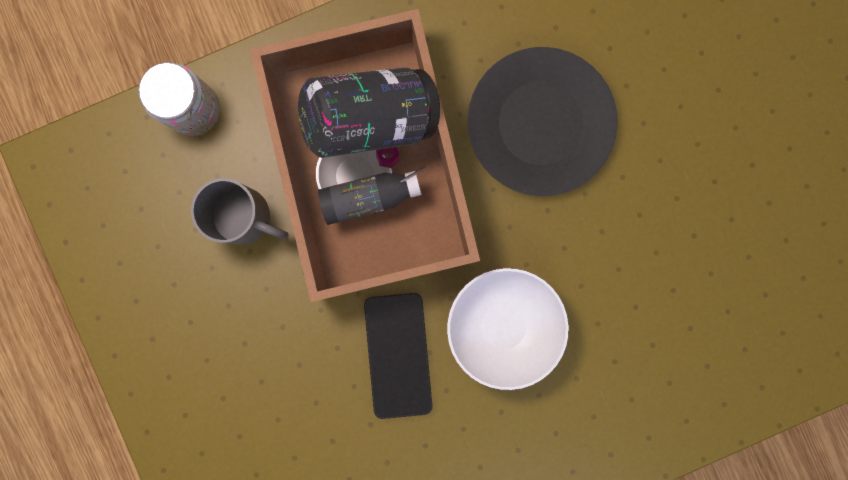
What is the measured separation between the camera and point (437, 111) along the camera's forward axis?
1.142m

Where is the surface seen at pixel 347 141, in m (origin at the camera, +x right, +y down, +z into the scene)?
(-0.084, -0.108, 1.100)

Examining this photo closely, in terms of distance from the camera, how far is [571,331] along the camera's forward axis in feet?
4.161

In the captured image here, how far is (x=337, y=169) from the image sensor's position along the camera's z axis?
1267 mm

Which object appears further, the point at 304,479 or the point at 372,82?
the point at 304,479

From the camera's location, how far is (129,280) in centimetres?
126.9

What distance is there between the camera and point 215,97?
4.096 ft

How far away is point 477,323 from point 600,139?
0.279m

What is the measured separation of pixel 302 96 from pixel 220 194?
20.4 centimetres

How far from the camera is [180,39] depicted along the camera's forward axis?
1.930 meters

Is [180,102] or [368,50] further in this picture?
[368,50]

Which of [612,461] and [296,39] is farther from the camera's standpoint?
[612,461]

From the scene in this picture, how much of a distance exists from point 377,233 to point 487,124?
19.6 centimetres

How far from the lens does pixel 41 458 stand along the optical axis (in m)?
1.905

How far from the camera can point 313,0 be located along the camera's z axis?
1.933 meters

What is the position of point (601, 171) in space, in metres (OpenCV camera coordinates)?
(0.226, -0.087, 1.274)

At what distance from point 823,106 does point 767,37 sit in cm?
11.3
